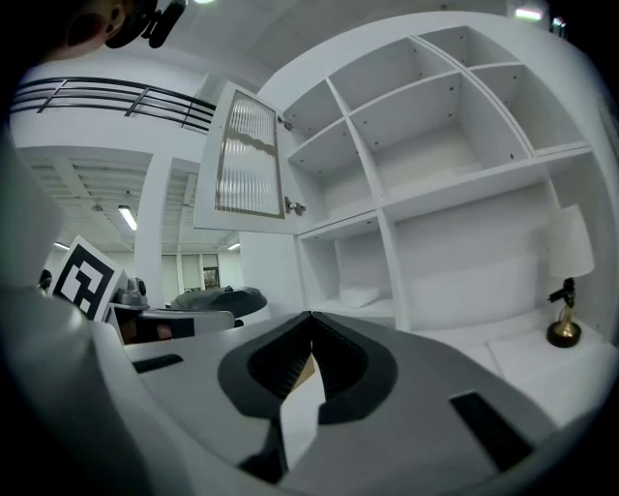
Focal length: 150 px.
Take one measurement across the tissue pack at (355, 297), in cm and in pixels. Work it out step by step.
True span: about 11.9 cm
Edge pixels: (339, 297), (379, 297)
Span in the image = 379 - 339 = 40 px
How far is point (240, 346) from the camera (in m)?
0.059
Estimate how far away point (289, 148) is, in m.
0.561
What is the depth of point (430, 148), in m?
0.400
